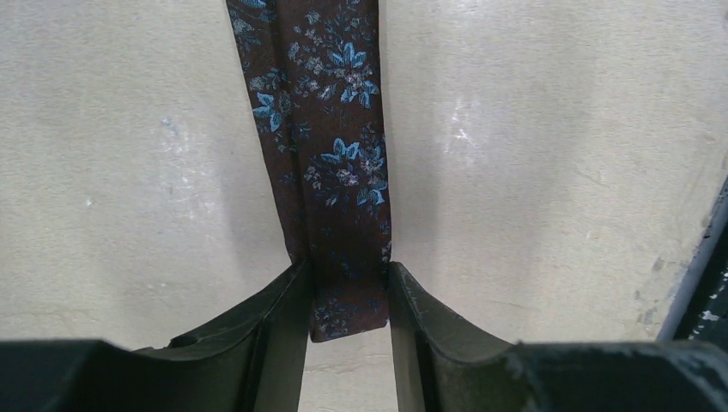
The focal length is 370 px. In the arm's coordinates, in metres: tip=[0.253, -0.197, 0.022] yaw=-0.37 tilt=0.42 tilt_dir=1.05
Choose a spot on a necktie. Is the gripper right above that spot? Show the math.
Necktie: pixel (306, 40)
Going straight down, the gripper lands at: (350, 266)
Offset right in the image ≈ -0.013 m
Offset up in the image ≈ 0.083 m
Image right, in the arm's axes = (cos(yaw), sin(yaw)) = (cos(-0.37), sin(-0.37)) = (0.932, -0.362)
Image up, in the arm's axes = (-sin(yaw), cos(yaw)) = (0.362, 0.932)
Move = offset right × image right + offset up × image up = -0.013 × (0.932, -0.362) + 0.083 × (0.362, 0.932) = (0.018, 0.082) m
Target = tip + move = (0.253, -0.197) + (0.018, 0.082) = (0.271, -0.115) m
Distance to move = √(0.018² + 0.082²) = 0.084 m
Lined up (within 0.02 m)? 0.084 ≥ 0.02, so no
